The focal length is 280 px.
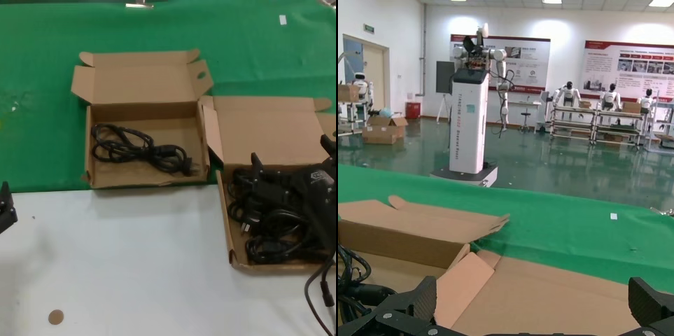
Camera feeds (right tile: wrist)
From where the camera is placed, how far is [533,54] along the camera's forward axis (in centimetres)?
645.8

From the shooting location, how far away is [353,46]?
5557mm

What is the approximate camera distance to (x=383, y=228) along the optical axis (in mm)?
471

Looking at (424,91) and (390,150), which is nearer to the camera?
(390,150)

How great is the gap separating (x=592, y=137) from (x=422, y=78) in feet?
15.232

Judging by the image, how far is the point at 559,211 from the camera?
2.311 ft

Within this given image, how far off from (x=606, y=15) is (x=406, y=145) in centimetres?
514.7

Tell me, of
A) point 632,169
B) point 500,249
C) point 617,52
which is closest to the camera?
point 500,249

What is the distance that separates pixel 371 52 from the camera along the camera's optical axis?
5.982m

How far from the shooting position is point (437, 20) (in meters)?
6.806

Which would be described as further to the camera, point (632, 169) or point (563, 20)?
point (563, 20)

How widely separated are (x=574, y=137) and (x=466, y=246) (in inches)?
238.21

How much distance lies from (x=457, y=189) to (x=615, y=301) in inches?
21.06

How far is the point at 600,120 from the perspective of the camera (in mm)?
6064

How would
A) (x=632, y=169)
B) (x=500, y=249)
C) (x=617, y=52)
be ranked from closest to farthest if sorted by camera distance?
(x=500, y=249), (x=632, y=169), (x=617, y=52)

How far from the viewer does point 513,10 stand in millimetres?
6379

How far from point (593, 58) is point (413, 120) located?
4.688 meters

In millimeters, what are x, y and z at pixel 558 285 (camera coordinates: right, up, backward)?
(80, -182, -418)

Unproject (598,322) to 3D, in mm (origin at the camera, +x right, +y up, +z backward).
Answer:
(119, -200, -349)

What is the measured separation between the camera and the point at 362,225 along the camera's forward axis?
18.79 inches

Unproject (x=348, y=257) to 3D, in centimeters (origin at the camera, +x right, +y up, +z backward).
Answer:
(-22.1, -12.7, -38.7)

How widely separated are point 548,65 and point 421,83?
335.9cm
